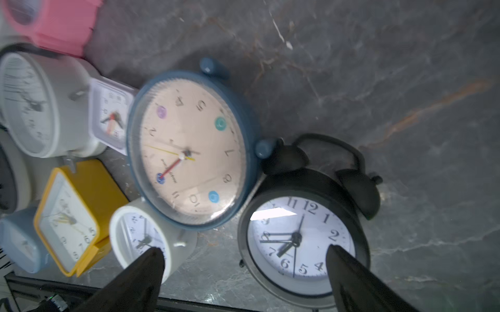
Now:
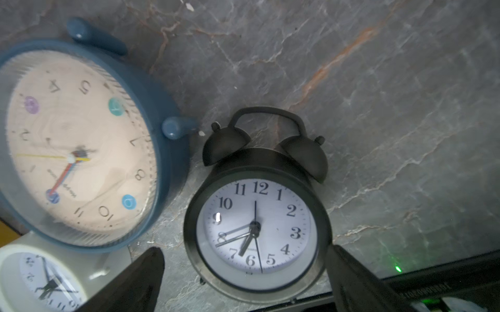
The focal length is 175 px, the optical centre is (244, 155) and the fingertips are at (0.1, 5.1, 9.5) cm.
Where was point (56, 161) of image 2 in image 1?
[169, 155]
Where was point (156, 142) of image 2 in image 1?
[249, 159]
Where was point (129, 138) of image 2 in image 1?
[224, 149]
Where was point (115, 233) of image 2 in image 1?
[198, 217]
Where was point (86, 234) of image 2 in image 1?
[177, 212]
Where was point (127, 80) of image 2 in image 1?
[236, 107]
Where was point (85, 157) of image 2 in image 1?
[190, 157]
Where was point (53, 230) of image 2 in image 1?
[157, 203]
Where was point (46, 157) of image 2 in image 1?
[163, 151]
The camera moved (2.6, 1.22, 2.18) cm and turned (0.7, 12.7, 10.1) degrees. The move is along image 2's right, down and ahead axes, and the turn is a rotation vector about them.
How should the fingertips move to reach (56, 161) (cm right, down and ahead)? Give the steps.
Same point in image 1: (169, 155)
Lens distortion: small
Without the rotation = (169, 155) rotated by (-0.7, -12.7, -10.1) degrees = (119, 176)
Parallax in x = 119 - 56 = 63 px
Pixels from centre = 119 - 244 = -125 px
Depth = (focal length * move right - pixels from centre * move ahead) / parallax = (175 * 2.6 - (-125) * 2.18) / 63 = (455 - (-272.5)) / 63 = 727.5 / 63 = 11.5 cm
Right of the camera = (x - centre x) * depth / focal length = (56 - 244) * 11.5 / 175 = -12.4 cm
Down from the camera = (y - centre y) * depth / focal length = (161 - 155) * 11.5 / 175 = 0.4 cm
Offset = (right, down, depth) - fingertips = (-12.4, 0.4, 11.5) - (0.1, 5.1, 9.5) = (-12.5, -4.7, 2.0) cm
Between the fingers? no
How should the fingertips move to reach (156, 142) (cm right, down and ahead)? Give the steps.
Same point in image 1: (249, 159)
Lens distortion: small
Without the rotation = (249, 159) rotated by (-0.7, -12.7, -10.1) degrees = (211, 164)
Parallax in x = 211 - 156 = 55 px
Pixels from centre = 211 - 244 = -33 px
Depth = (focal length * move right - pixels from centre * move ahead) / parallax = (175 * 2.6 - (-33) * 2.18) / 55 = (455 - (-71.94)) / 55 = 526.94 / 55 = 9.6 cm
Right of the camera = (x - centre x) * depth / focal length = (156 - 244) * 9.6 / 175 = -4.8 cm
Down from the camera = (y - centre y) * depth / focal length = (142 - 155) * 9.6 / 175 = -0.7 cm
Offset = (right, down, depth) - fingertips = (-4.8, -0.7, 9.6) - (0.1, 5.1, 9.5) = (-4.9, -5.8, 0.1) cm
Between the fingers? no
